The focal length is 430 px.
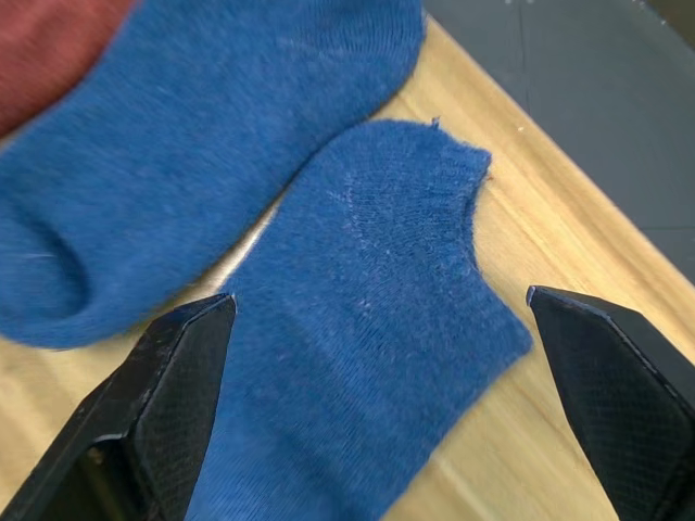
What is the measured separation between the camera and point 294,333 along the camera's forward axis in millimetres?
126

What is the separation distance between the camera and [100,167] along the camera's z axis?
0.13 meters

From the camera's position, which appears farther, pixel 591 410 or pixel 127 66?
pixel 127 66

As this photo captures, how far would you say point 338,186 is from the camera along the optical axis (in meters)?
0.13

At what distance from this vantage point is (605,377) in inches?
2.94

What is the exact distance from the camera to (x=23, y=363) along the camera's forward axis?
0.14m

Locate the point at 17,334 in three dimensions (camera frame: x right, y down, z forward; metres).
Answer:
(-0.096, 0.023, 0.121)

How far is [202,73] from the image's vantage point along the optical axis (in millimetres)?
136

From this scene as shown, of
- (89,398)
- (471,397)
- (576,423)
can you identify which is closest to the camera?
(89,398)

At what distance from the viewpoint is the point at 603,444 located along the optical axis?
0.248ft

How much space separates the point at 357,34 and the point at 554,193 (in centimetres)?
8.3

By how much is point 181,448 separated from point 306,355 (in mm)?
56

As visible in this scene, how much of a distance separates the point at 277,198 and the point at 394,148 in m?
0.04

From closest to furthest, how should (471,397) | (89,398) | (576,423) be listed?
(89,398), (576,423), (471,397)

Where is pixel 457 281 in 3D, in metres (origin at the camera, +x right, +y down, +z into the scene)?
(0.032, 0.008, 0.128)

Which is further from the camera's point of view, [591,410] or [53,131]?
[53,131]

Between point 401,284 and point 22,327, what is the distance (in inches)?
4.33

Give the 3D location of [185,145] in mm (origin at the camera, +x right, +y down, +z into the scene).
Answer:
(-51, -34, 132)

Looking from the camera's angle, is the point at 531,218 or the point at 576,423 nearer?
the point at 576,423

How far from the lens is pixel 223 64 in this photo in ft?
0.45

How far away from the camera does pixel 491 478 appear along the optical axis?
127 mm

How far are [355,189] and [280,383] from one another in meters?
0.06

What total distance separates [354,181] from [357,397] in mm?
65
